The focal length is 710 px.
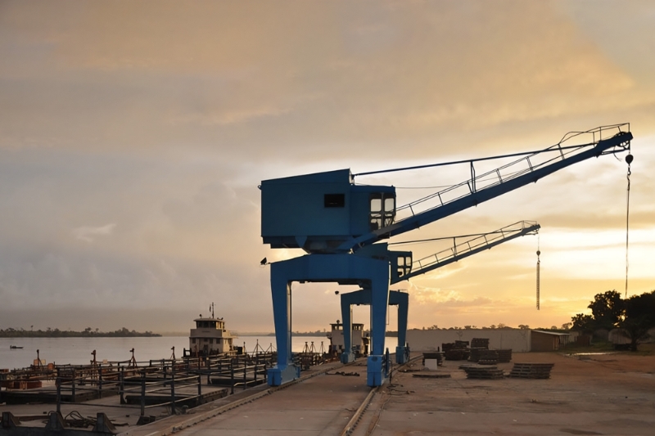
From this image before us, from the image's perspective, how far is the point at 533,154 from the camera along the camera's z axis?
38.0 m

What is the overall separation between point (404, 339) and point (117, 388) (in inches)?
1233

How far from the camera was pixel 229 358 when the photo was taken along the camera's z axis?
1980 inches

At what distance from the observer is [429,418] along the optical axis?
785 inches

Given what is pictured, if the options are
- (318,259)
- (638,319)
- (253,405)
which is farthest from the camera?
(638,319)

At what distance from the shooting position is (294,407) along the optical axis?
22562mm

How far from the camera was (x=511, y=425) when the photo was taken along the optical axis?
18.6m

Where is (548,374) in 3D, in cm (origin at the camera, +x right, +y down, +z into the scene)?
(1137, 806, 3644)

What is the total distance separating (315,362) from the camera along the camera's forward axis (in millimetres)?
57969

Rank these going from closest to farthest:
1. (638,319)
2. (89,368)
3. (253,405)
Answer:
(253,405)
(89,368)
(638,319)

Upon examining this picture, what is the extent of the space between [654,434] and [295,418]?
9.25 meters

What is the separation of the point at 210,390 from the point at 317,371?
10272 millimetres

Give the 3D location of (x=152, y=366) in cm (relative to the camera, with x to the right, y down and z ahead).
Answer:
(-821, 700, 3319)

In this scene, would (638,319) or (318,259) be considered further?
(638,319)

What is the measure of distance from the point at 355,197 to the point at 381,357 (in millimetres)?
7657

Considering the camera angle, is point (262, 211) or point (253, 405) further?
point (262, 211)

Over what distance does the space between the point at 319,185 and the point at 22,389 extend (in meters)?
19.3

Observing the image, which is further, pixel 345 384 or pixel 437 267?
pixel 437 267

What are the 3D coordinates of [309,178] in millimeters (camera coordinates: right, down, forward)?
(-816, -1822, 32781)

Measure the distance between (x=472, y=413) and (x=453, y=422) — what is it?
226 cm

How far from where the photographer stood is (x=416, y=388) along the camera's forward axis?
30.6 meters

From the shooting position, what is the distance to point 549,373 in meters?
37.5

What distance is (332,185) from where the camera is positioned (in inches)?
1288
